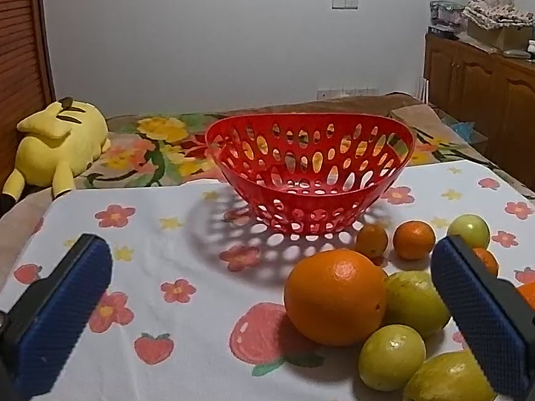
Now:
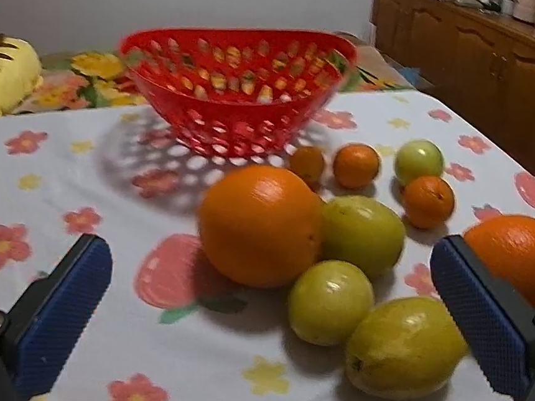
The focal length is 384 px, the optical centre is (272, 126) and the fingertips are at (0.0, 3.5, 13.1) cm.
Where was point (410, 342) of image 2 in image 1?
[453, 385]
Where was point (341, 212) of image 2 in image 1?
[402, 285]
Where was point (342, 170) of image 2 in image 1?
[402, 245]
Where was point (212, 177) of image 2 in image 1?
[290, 253]
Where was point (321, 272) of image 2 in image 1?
[385, 334]
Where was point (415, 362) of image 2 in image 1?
out of view
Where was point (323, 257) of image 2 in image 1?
[387, 322]
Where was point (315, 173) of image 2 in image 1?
[379, 248]
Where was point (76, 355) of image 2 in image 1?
[181, 400]
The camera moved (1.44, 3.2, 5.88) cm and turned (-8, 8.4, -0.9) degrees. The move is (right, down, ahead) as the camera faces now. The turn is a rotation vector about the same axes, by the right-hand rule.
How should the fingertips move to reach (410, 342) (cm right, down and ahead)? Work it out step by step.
Match in image 1: (453, 385)
Lens distortion: too large to triangulate
Depth ≈ 15.6 cm
Right of the camera ≈ 6.7 cm
Down from the camera ≈ 10.5 cm
Offset = (right, down, depth) − fingertips = (6.7, 10.5, 15.6) − (0.0, 3.5, 13.1) = (6.7, 7.0, 2.5) cm
Between the fingers? no
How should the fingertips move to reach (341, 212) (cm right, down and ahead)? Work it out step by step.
Match in image 1: (402, 285)
Lens distortion: too large to triangulate
Depth ≈ 25.0 cm
Right of the camera = (x − centre x) × depth ÷ focal length = (341 − 272) × 25.0 ÷ 384 = 4.5 cm
Down from the camera = (y − centre y) × depth ÷ focal length = (212 − 126) × 25.0 ÷ 384 = 5.6 cm
Offset = (right, down, depth) − fingertips = (4.5, 5.6, 25.0) − (0.0, 3.5, 13.1) = (4.5, 2.1, 11.9) cm
Between the fingers? no
